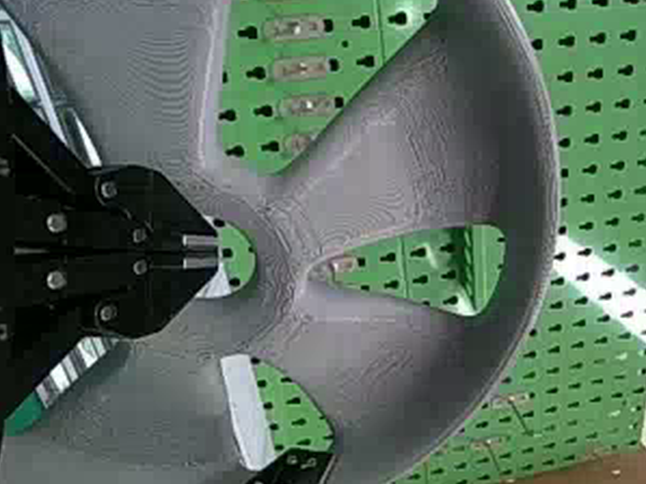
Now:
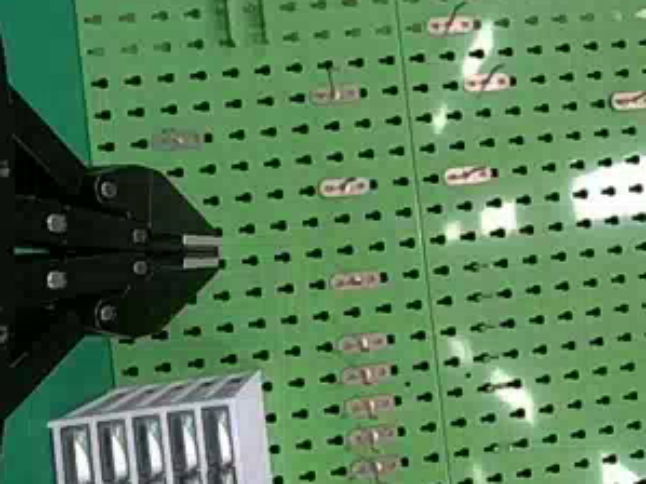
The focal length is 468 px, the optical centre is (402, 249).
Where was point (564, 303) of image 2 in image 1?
out of view
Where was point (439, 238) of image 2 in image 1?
out of view
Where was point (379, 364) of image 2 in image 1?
[309, 16]
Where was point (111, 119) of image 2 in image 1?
out of view
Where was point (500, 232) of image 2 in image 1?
out of view
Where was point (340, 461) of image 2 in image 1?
[270, 134]
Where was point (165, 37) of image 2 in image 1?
out of view
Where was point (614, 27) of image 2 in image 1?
out of view
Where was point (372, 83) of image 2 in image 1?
out of view
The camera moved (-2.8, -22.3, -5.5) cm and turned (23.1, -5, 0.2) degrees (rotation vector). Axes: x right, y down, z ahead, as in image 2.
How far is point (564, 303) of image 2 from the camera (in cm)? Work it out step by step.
Same point in image 1: out of view, so can't triangulate
Depth by eye: about 77.0 cm
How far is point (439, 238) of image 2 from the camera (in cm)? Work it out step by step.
Same point in image 1: out of view, so can't triangulate
Depth by eye: about 77.9 cm
